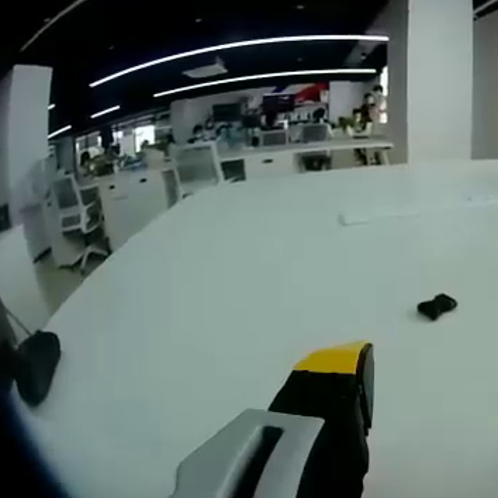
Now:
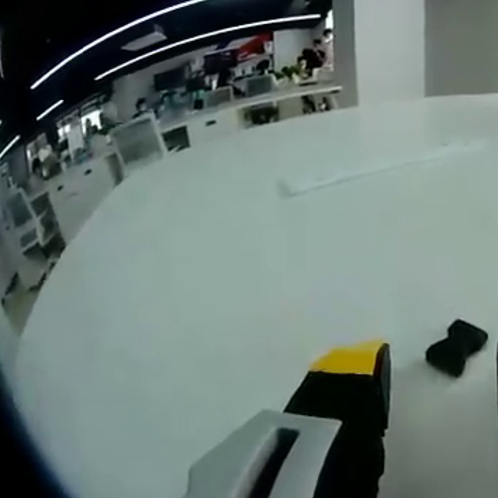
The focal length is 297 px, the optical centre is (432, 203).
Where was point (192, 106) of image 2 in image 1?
[248, 142]
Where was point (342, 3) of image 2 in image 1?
[396, 61]
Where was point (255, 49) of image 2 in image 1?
[311, 97]
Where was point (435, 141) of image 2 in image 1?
[463, 197]
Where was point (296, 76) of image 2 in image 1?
[350, 128]
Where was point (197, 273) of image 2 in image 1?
[274, 263]
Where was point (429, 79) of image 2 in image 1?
[476, 142]
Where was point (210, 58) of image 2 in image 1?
[268, 99]
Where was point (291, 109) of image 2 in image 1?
[344, 159]
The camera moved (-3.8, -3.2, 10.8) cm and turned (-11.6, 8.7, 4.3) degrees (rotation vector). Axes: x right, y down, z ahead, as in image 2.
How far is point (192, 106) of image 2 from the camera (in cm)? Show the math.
Same point in image 1: (248, 142)
Lens distortion: too large to triangulate
Depth by eye ≈ 282.7 cm
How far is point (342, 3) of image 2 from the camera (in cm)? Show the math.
Same point in image 1: (396, 61)
Lens distortion: too large to triangulate
Depth by eye ≈ 204.8 cm
